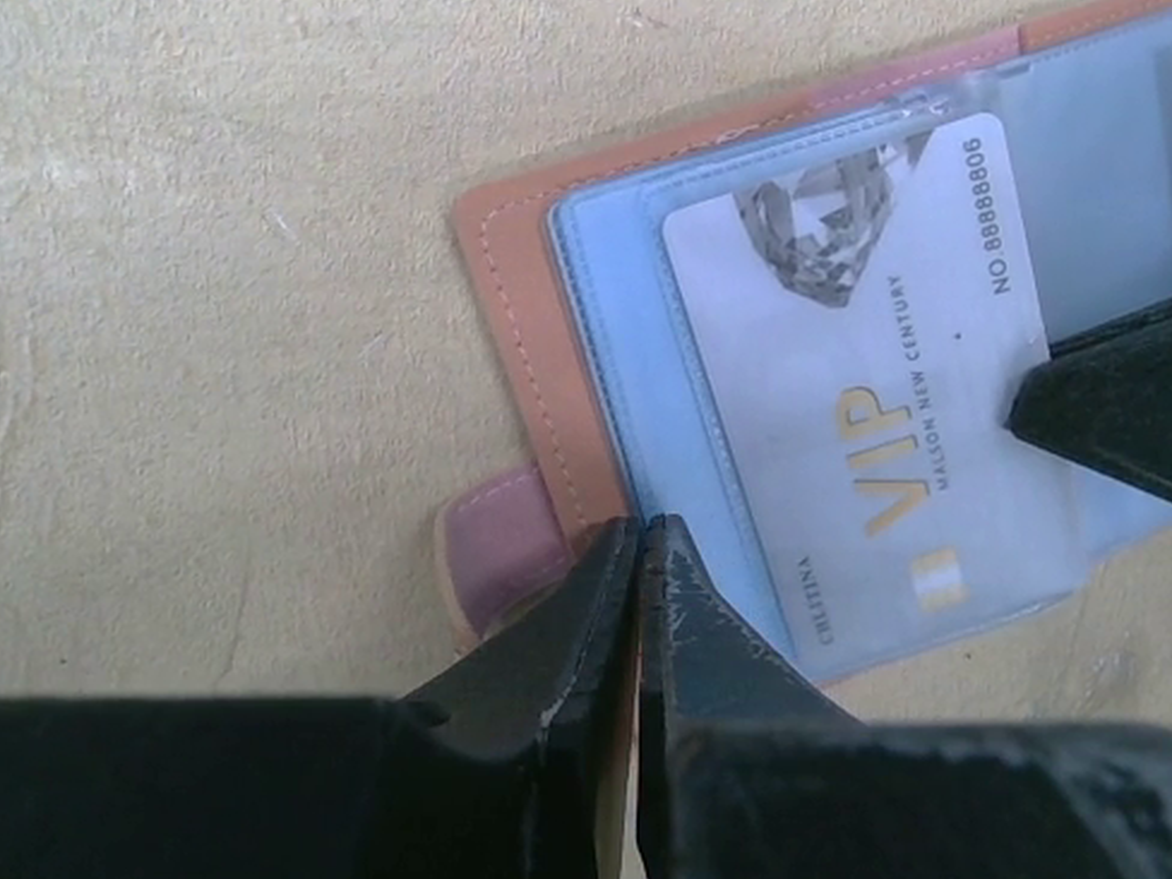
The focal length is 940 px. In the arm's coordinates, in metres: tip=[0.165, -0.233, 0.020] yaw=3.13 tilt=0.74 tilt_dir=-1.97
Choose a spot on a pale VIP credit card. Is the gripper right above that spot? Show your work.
Pale VIP credit card: at (860, 301)
Where the gripper would land: (627, 521)
Gap right in the image ~ 0.035 m
Gap up in the image ~ 0.036 m
Image right, in the arm's axes = (cos(yaw), sin(yaw)) = (cos(3.13), sin(3.13)) = (-1.000, 0.012)
Image up, in the arm's axes = (-sin(yaw), cos(yaw)) = (-0.012, -1.000)
Move = gap right * image right + gap up * image up = 0.035 * (-1.000, 0.012) + 0.036 * (-0.012, -1.000) = (-0.035, -0.036) m
Goal = tip + move = (0.165, -0.233) + (-0.035, -0.036) = (0.130, -0.269) m
Distance to move = sqrt((-0.035)**2 + (-0.036)**2) = 0.050 m
Lined up (within 0.02 m)? 0.050 >= 0.02, so no
